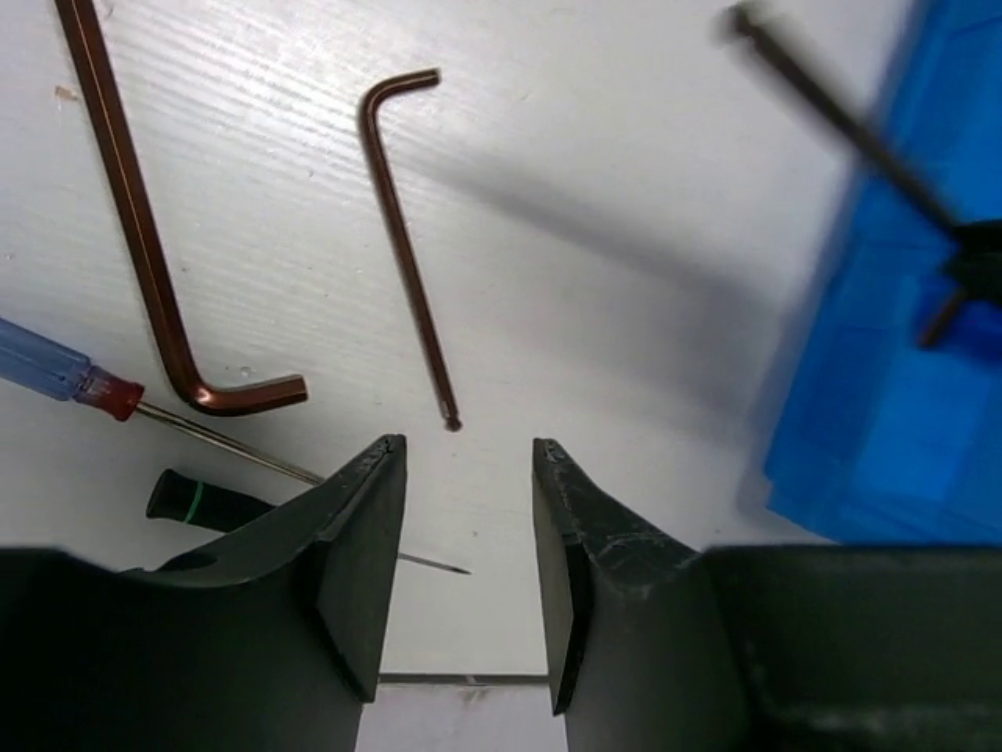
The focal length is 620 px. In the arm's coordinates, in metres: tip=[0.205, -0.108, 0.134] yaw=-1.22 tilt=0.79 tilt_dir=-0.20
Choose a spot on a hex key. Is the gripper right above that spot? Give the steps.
Hex key: at (210, 398)
Where the gripper would land: (343, 363)
Error right in the image ~ -0.052 m
Error up in the image ~ -0.008 m
Image right, in the arm's axes = (cos(yaw), sin(yaw)) = (cos(-1.22), sin(-1.22)) = (0.344, -0.939)
Image up, in the arm's axes = (-sin(yaw), cos(yaw)) = (0.939, 0.344)
Move = error right * image right + error up * image up = -0.052 * (0.344, -0.939) + (-0.008) * (0.939, 0.344) = (-0.025, 0.046) m
New position = tip + move = (0.205, -0.108) + (-0.025, 0.046) = (0.180, -0.062) m
Distance to move = sqrt((-0.025)**2 + 0.046**2) = 0.052 m
Lined up (within 0.02 m)? 0.052 >= 0.02, so no
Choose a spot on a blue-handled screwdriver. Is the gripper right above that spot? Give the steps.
Blue-handled screwdriver: at (57, 372)
Where the gripper would land: (343, 363)
Error right in the image ~ -0.097 m
Error up in the image ~ 0.008 m
Image right, in the arm's axes = (cos(yaw), sin(yaw)) = (cos(-1.22), sin(-1.22)) = (0.344, -0.939)
Image up, in the arm's axes = (-sin(yaw), cos(yaw)) = (0.939, 0.344)
Move = error right * image right + error up * image up = -0.097 * (0.344, -0.939) + 0.008 * (0.939, 0.344) = (-0.026, 0.094) m
New position = tip + move = (0.205, -0.108) + (-0.026, 0.094) = (0.179, -0.014) m
Distance to move = sqrt((-0.026)**2 + 0.094**2) = 0.098 m
Lined up (within 0.02 m)? 0.098 >= 0.02, so no
